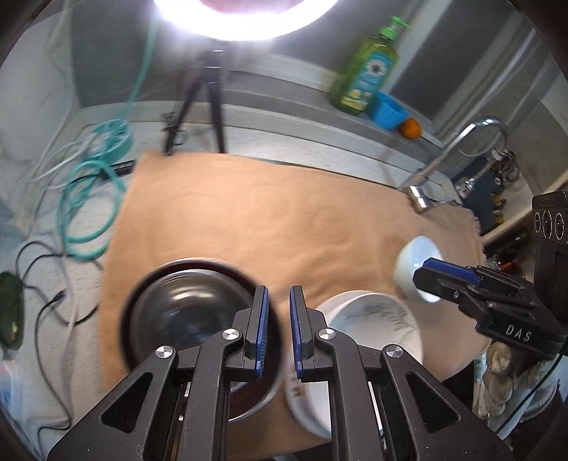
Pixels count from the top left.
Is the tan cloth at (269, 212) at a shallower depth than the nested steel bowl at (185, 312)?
No
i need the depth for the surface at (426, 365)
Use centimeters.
Maybe 27.0 cm.
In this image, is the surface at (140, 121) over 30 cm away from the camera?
Yes
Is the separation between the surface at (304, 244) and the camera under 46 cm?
Yes
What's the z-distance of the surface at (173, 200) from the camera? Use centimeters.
It's about 26.8 cm away.
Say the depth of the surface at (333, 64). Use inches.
The camera is 16.1 in from the surface at (333, 64).
